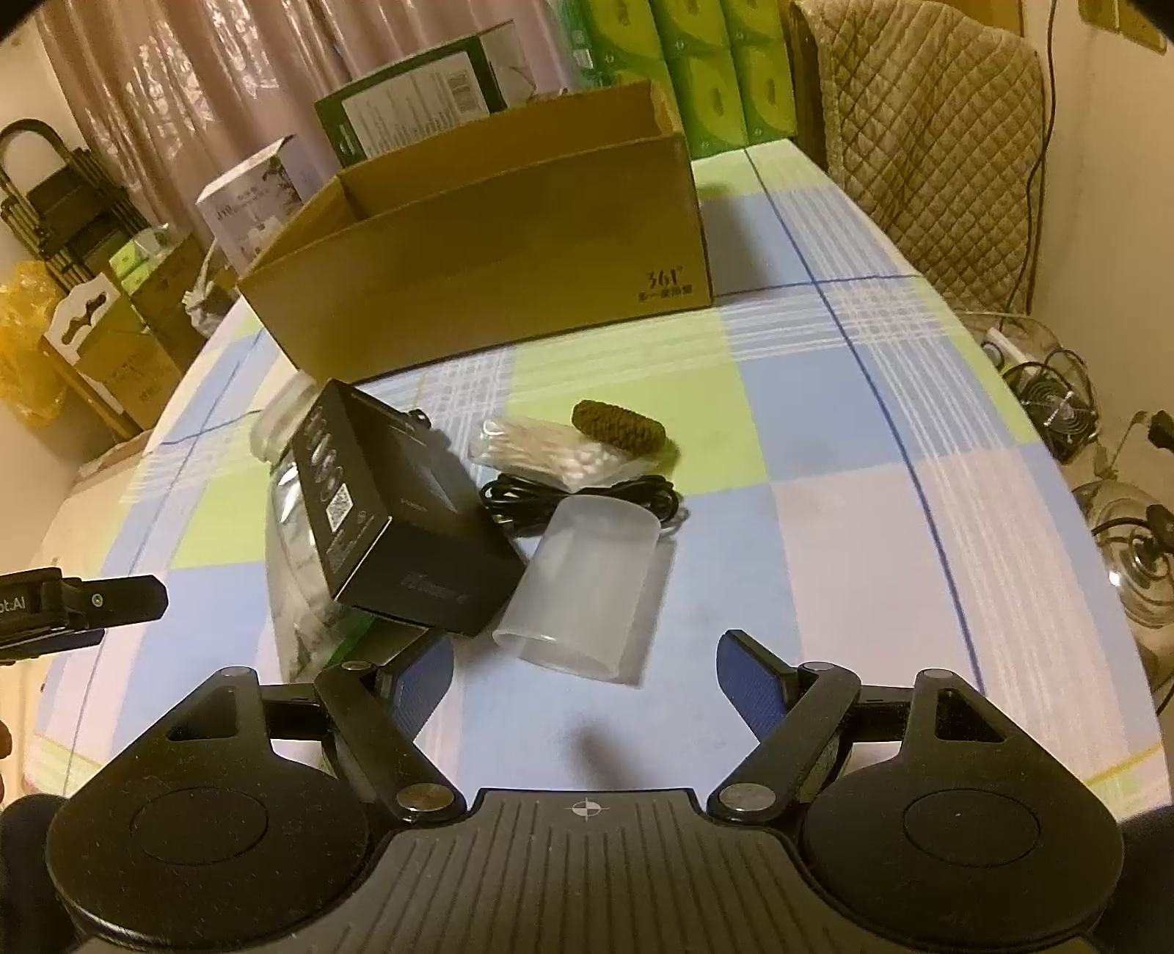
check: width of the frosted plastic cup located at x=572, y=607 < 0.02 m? no
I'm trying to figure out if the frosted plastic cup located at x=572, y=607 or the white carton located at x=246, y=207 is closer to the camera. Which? the frosted plastic cup
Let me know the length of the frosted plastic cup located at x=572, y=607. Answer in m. about 0.078 m
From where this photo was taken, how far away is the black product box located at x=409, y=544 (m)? about 0.195 m
